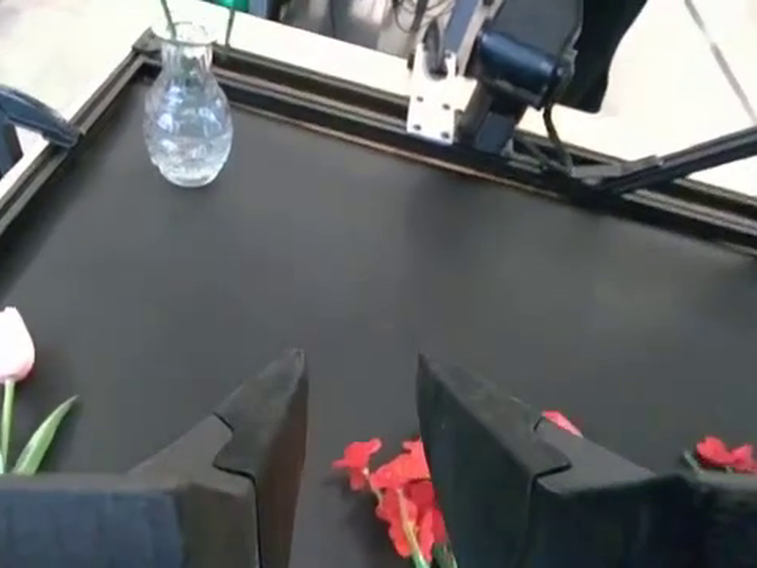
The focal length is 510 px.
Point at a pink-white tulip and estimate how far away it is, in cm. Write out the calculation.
Location: (5, 346)
Endpoints: (3, 310), (3, 382)
Size in pixels = 382 − 310 = 72 px
True size ≈ 4.5 cm
Distance from the camera = focal length × true size / size in pixels = 510 × 4.5 / 72 = 31.9 cm
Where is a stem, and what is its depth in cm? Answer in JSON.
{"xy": [8, 385], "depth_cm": 30.8}
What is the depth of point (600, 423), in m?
0.380
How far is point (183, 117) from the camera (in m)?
0.399
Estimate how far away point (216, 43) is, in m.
0.569
